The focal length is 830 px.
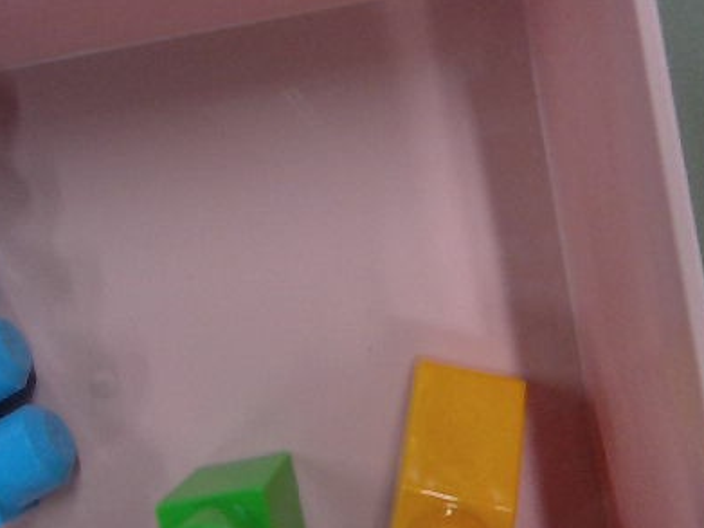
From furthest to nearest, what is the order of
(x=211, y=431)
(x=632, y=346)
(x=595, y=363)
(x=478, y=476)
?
(x=211, y=431) → (x=595, y=363) → (x=478, y=476) → (x=632, y=346)

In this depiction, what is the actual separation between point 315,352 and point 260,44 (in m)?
0.101

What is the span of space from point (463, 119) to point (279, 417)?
0.110 meters

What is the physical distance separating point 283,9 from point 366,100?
3.9cm

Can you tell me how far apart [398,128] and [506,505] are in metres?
0.115

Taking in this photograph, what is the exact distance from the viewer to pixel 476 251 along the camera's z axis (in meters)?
0.258

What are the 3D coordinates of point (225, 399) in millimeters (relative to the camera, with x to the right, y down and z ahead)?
(-40, 43, 267)

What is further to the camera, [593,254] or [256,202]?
[256,202]

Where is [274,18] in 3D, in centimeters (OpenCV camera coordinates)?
(-2.5, -7.9, 26.6)

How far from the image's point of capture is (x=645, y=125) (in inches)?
6.35

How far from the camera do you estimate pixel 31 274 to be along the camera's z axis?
0.904ft

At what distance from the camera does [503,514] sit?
0.725 ft

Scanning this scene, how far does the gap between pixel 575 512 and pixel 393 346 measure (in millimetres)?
73

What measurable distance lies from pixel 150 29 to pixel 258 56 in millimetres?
35

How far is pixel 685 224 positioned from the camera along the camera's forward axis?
15.5 centimetres

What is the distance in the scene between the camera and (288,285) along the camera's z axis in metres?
0.265

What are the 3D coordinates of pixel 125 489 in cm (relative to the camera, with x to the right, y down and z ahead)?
(-7.3, 7.2, 27.0)

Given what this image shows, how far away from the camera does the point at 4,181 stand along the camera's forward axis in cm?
27.7

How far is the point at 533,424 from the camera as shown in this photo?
0.256 meters

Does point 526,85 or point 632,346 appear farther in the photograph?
point 526,85

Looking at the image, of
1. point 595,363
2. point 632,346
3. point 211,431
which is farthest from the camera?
point 211,431

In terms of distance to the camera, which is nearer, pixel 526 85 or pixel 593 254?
pixel 593 254

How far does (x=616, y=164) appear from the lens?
7.36 inches
